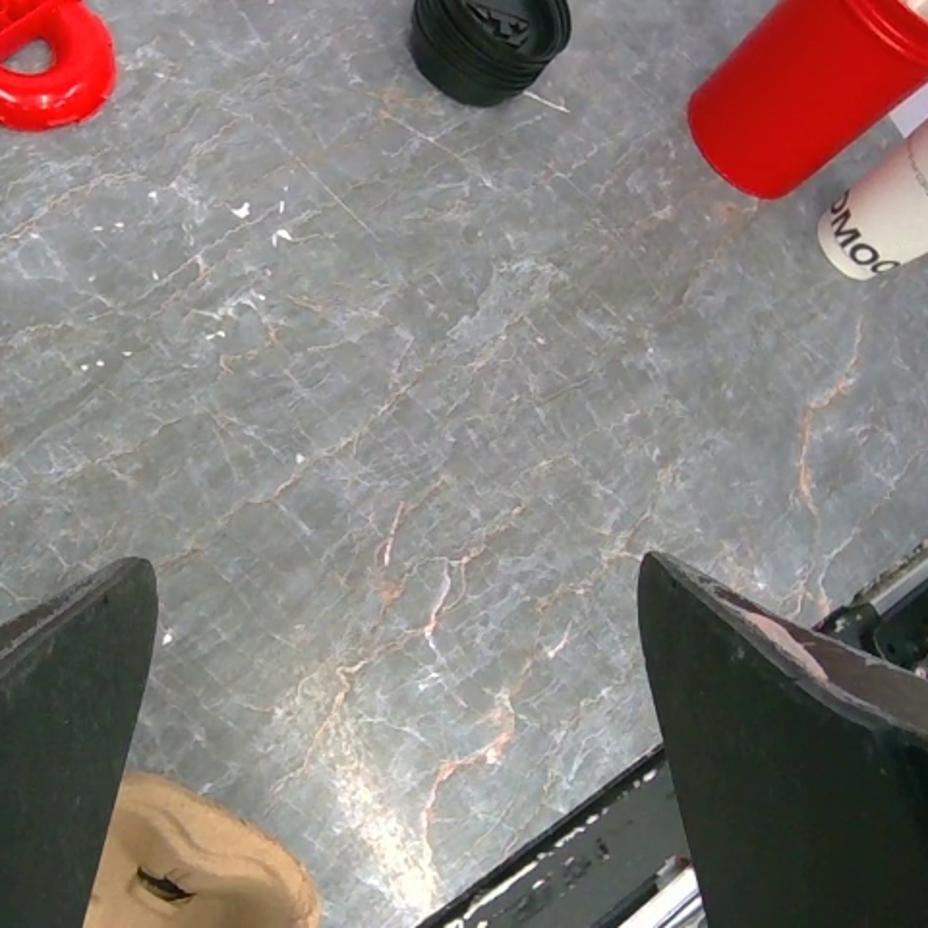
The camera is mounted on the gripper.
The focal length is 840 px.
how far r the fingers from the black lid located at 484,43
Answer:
43.6 centimetres
